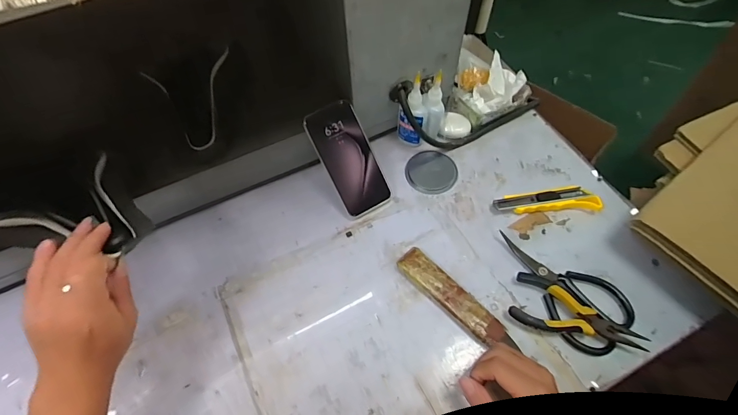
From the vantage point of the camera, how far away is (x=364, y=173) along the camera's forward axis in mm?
577

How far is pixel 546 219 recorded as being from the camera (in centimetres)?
57.9

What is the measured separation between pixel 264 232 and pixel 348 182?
14.7cm

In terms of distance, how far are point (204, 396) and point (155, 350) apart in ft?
0.307

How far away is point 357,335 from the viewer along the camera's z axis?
50.2 cm

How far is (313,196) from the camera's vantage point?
0.613m

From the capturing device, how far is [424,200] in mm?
606

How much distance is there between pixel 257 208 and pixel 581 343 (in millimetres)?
486

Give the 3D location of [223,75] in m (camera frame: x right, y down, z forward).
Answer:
(-0.221, -0.200, 0.586)

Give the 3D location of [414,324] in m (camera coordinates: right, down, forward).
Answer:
(0.060, 0.153, 0.506)

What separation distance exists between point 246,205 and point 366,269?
21.8 centimetres

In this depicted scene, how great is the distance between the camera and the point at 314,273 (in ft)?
1.803

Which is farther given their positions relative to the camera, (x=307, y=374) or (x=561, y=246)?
(x=561, y=246)

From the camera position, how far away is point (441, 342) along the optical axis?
0.490m

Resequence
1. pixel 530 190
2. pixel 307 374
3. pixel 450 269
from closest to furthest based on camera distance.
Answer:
pixel 307 374 < pixel 450 269 < pixel 530 190

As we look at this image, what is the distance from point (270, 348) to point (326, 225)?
0.189 m

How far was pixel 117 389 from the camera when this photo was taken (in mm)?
475

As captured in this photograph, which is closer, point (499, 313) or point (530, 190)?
point (499, 313)

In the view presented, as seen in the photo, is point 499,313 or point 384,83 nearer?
point 499,313

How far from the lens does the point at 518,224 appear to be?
57.6 cm

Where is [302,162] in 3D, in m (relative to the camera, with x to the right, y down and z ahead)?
(-0.109, -0.074, 0.636)

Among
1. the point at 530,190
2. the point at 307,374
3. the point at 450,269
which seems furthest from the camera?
the point at 530,190

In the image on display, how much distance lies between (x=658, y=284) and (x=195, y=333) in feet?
2.047
